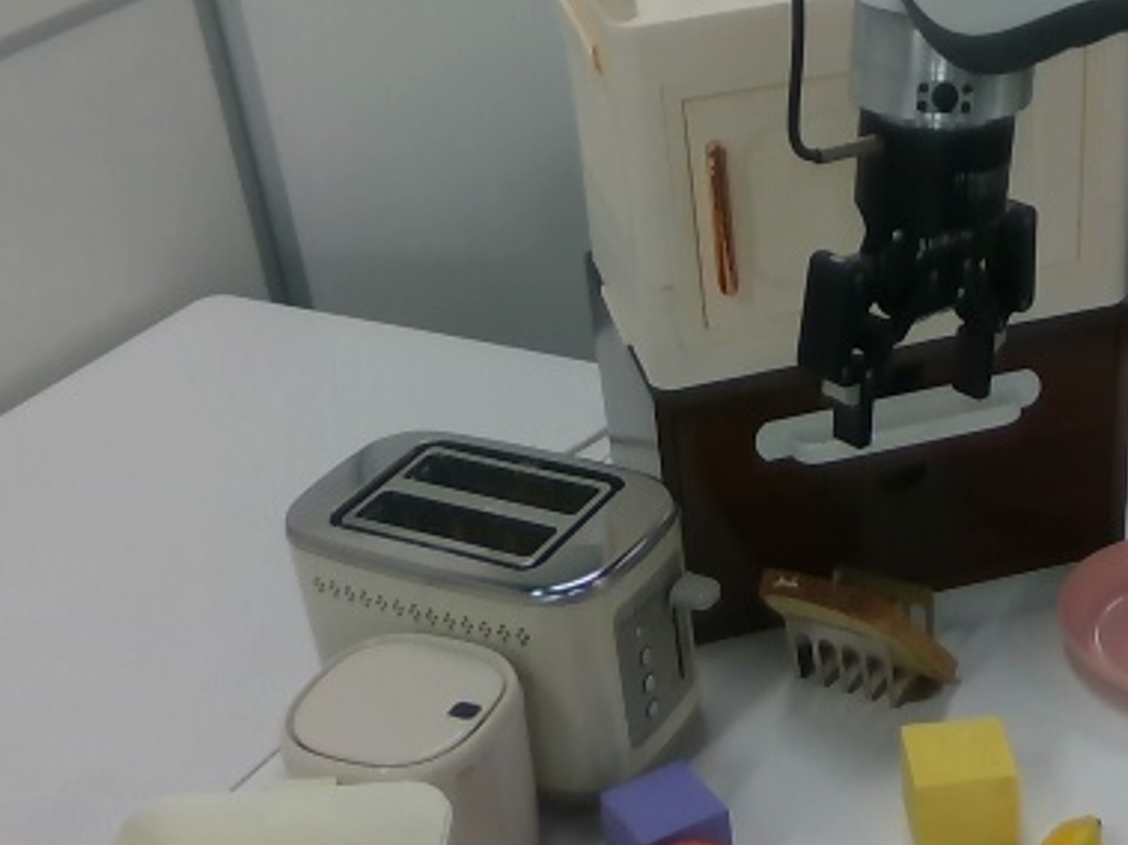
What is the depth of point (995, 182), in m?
0.87
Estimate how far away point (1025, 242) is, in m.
0.94
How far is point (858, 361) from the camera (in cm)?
89.7
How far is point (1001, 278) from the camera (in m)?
0.97
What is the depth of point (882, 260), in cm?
88.1
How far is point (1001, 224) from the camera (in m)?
0.94
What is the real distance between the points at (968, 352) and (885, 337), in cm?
9.5
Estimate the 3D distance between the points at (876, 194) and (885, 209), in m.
0.009
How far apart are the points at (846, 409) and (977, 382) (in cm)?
10.0
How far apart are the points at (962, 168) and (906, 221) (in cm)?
3.7
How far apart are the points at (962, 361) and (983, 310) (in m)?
0.04
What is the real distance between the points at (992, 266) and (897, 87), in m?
0.16
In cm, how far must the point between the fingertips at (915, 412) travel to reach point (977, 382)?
4.3
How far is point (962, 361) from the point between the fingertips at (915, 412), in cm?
4.5
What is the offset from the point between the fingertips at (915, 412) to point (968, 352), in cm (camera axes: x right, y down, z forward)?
3.0, -3.3, 1.6
